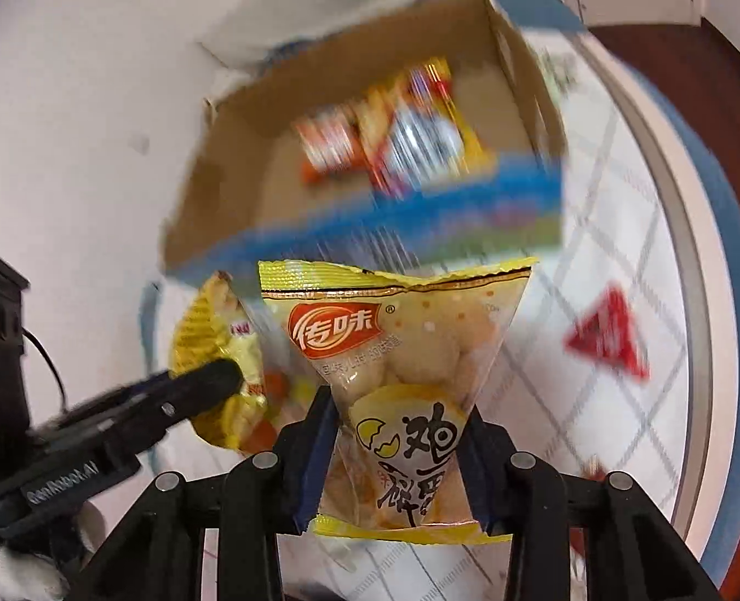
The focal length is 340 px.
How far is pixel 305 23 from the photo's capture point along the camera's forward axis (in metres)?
1.138

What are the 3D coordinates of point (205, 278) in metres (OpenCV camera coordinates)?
(-0.143, -0.019, 0.273)

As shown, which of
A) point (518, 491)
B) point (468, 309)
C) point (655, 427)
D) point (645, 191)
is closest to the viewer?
point (518, 491)

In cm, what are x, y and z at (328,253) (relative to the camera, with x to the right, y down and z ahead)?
(-2.8, -3.1, 22.5)

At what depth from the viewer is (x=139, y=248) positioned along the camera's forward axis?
100.4 cm

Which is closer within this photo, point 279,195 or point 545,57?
point 545,57

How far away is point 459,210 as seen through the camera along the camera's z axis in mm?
170

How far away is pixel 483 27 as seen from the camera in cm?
24.2

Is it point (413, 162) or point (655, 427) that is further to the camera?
point (413, 162)

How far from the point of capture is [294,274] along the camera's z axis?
0.093 m

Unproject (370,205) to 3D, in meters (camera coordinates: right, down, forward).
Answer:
(0.000, -0.049, 0.171)

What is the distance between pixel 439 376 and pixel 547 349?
5.98 inches

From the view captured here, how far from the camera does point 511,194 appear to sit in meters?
0.151

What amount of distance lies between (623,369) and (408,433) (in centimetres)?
17.2

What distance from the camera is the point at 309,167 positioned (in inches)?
13.09

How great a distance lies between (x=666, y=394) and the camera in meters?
0.152

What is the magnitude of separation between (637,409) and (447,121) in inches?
10.17

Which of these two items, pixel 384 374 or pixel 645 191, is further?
pixel 645 191

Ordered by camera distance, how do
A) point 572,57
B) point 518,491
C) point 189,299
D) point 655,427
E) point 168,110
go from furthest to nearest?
point 168,110, point 189,299, point 572,57, point 655,427, point 518,491

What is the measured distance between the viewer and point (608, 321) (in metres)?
0.185

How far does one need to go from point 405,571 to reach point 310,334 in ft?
0.884

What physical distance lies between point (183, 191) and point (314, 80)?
18.8 cm

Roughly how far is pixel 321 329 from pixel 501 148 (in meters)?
0.244
